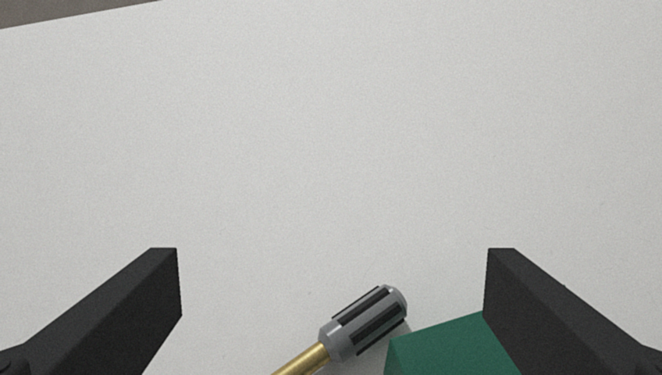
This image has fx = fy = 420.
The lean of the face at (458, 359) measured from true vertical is 90 degrees.
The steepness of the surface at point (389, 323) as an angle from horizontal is 68 degrees.
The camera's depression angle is 51 degrees.
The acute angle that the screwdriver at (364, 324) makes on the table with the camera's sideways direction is 35 degrees.
